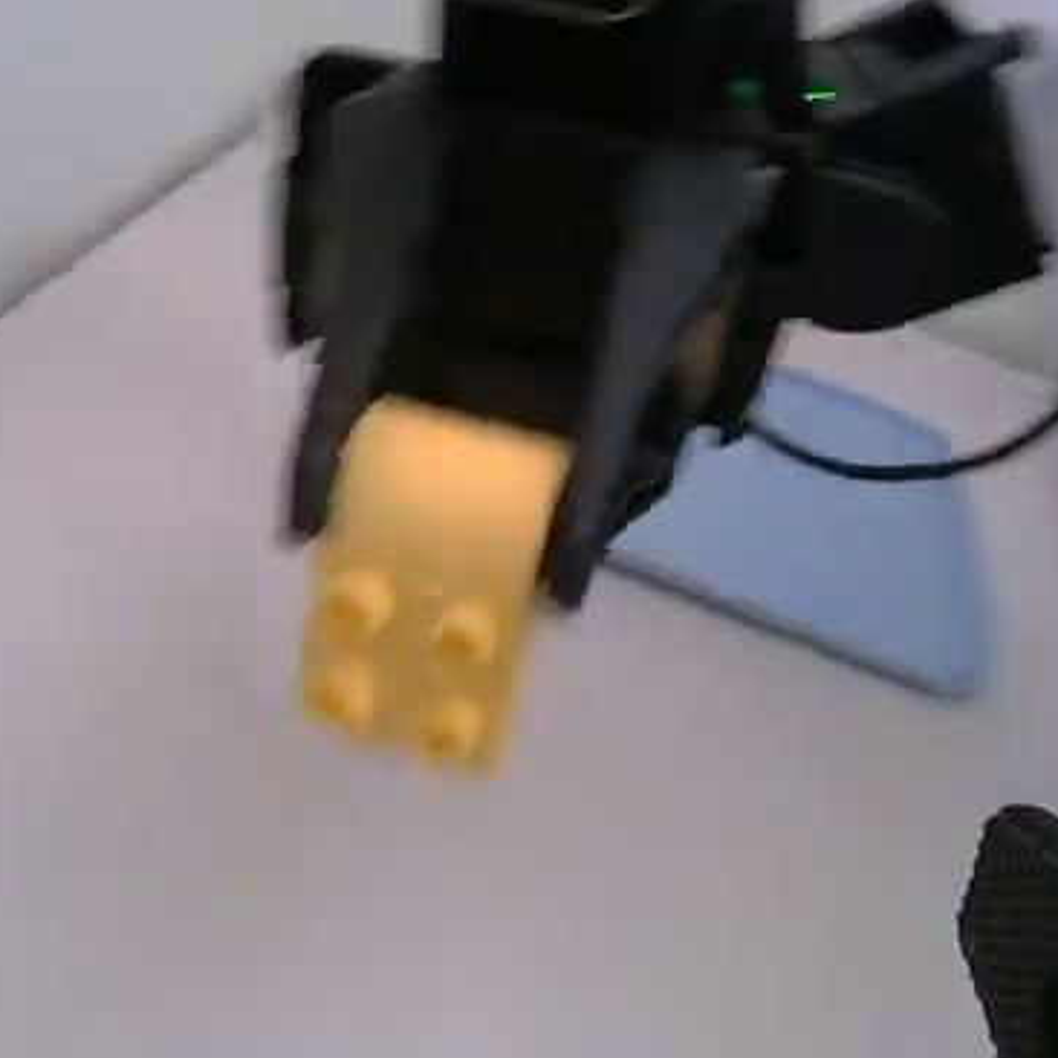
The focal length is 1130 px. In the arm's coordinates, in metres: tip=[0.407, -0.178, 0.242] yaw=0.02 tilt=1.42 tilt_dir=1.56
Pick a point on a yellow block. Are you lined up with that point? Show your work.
Yellow block: at (440, 588)
Where the gripper would land if it went straight down: below the image
Gap right in the image ≈ 0.006 m
Gap up in the image ≈ 0.060 m
Image right, in the arm's axes = (cos(yaw), sin(yaw)) = (cos(0.02), sin(0.02)) = (1.000, 0.020)
Image up, in the arm's axes = (-sin(yaw), cos(yaw)) = (-0.020, 1.000)
Move = gap right × image right + gap up × image up = 0.006 × (1.000, 0.020) + 0.060 × (-0.020, 1.000) = (0.005, 0.060) m
New position = tip + move = (0.407, -0.178) + (0.005, 0.060) = (0.412, -0.118) m
Distance to move = √(0.005² + 0.060²) = 0.060 m
Lined up (within 0.02 m)? 0.060 ≥ 0.02, so no
